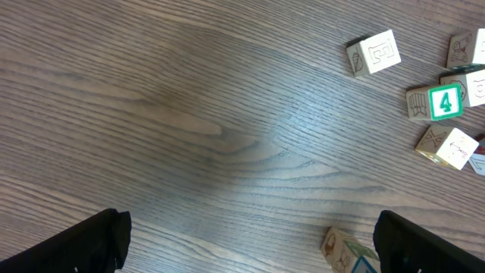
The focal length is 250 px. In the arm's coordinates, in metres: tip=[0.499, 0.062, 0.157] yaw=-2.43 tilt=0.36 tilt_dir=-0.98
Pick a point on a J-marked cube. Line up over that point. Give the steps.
J-marked cube: pixel (373, 54)
Where the gripper would land: (236, 155)
Error right in the picture ≈ 0.121 m
Error up in the picture ≈ 0.096 m
Picture right, in the arm's axes = (cos(yaw), sin(yaw)) = (cos(-2.43), sin(-2.43)) = (-0.757, -0.653)
Picture up, in the arm's axes = (-sin(yaw), cos(yaw)) = (0.653, -0.757)
Move = error right × picture right + error up × picture up = 0.121 × (-0.757, -0.653) + 0.096 × (0.653, -0.757) = (-0.029, -0.152) m
Goal = tip + move = (0.499, 0.062) + (-0.029, -0.152) = (0.470, -0.090) m
Distance to move = √((-0.029)² + (-0.152)²) = 0.155 m
Already lined up (within 0.02 m)? 0.155 ≥ 0.02, so no
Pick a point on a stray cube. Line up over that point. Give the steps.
Stray cube: pixel (433, 101)
Where the gripper would land: (236, 155)
Error right in the picture ≈ 0.181 m
Error up in the picture ≈ 0.055 m
Picture right, in the arm's axes = (cos(yaw), sin(yaw)) = (cos(-2.43), sin(-2.43)) = (-0.757, -0.653)
Picture up, in the arm's axes = (-sin(yaw), cos(yaw)) = (0.653, -0.757)
Move = error right × picture right + error up × picture up = 0.181 × (-0.757, -0.653) + 0.055 × (0.653, -0.757) = (-0.101, -0.160) m
Goal = tip + move = (0.499, 0.062) + (-0.101, -0.160) = (0.398, -0.098) m
Distance to move = √((-0.101)² + (-0.160)²) = 0.189 m
Already lined up (within 0.02 m)? 0.189 ≥ 0.02, so no
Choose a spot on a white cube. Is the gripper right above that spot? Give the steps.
White cube: pixel (470, 80)
Where the gripper would land: (236, 155)
Error right in the picture ≈ 0.213 m
Error up in the picture ≈ 0.074 m
Picture right, in the arm's axes = (cos(yaw), sin(yaw)) = (cos(-2.43), sin(-2.43)) = (-0.757, -0.653)
Picture up, in the arm's axes = (-sin(yaw), cos(yaw)) = (0.653, -0.757)
Move = error right × picture right + error up × picture up = 0.213 × (-0.757, -0.653) + 0.074 × (0.653, -0.757) = (-0.113, -0.195) m
Goal = tip + move = (0.499, 0.062) + (-0.113, -0.195) = (0.386, -0.133) m
Distance to move = √((-0.113)² + (-0.195)²) = 0.225 m
Lined up (within 0.02 m)? 0.225 ≥ 0.02, so no
